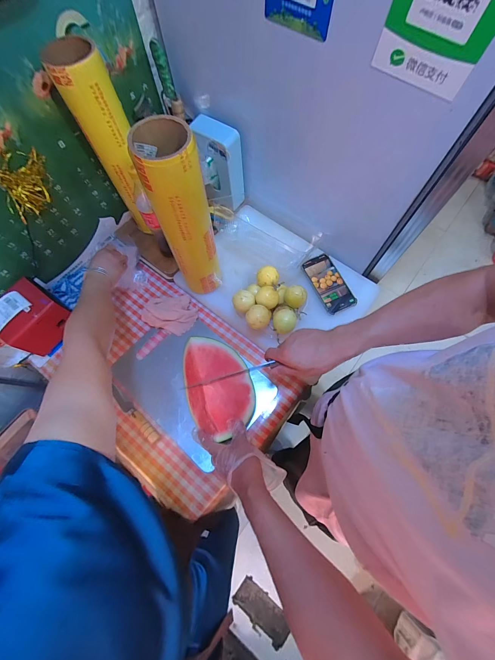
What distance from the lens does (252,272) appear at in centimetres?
70.1

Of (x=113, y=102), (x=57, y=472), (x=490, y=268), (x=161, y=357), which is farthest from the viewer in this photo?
(x=161, y=357)

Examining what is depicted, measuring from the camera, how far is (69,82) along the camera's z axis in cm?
42.3

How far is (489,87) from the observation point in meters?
0.324

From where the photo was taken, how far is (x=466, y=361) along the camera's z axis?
0.825 ft

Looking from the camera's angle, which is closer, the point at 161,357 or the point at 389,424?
the point at 389,424

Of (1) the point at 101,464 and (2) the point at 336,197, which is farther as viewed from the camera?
(2) the point at 336,197

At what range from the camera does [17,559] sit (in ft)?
0.702

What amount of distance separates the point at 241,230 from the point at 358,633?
74.8 cm

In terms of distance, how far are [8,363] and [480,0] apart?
0.994 m

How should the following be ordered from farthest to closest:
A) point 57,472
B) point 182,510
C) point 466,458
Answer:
point 182,510 → point 57,472 → point 466,458

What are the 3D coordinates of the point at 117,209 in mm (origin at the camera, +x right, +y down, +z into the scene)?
(-344, -318, 716)

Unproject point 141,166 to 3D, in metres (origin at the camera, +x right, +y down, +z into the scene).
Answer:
(-0.140, -0.216, 0.357)

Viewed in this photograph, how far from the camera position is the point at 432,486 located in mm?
226

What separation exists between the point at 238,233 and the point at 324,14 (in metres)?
0.420

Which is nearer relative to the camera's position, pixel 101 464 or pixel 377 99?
pixel 101 464

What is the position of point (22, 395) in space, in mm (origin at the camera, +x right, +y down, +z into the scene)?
(-703, 206, 844)

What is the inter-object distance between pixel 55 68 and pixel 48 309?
1.354 ft

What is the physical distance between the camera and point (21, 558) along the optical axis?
0.706ft

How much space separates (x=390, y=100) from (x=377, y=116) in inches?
1.19

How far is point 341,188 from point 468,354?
1.478 feet

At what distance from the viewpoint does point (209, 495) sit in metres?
0.553

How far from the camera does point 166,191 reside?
389 millimetres
